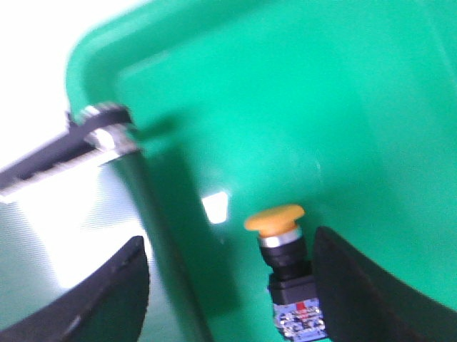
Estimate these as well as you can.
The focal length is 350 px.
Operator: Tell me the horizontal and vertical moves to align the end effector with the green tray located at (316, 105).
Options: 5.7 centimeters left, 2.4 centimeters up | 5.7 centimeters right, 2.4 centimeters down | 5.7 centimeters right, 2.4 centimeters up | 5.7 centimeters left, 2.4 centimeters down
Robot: 5.7 centimeters right, 2.4 centimeters up
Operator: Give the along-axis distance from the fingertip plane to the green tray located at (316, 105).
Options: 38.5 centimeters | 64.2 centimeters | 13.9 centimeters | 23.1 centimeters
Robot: 13.9 centimeters
